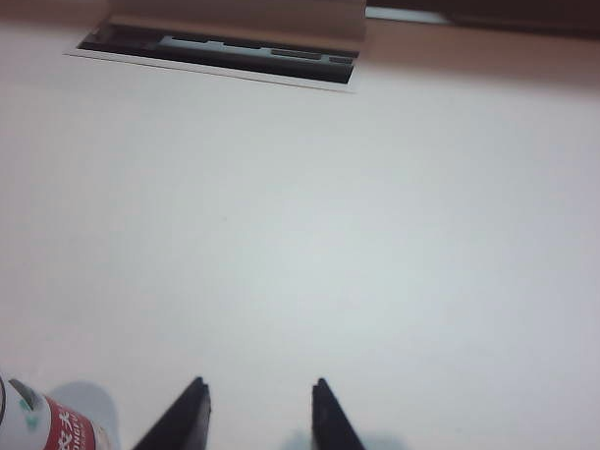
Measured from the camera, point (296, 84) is 54 centimetres away.
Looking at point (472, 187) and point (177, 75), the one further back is point (177, 75).
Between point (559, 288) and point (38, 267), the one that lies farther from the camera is point (38, 267).
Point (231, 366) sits 33 centimetres from the camera.
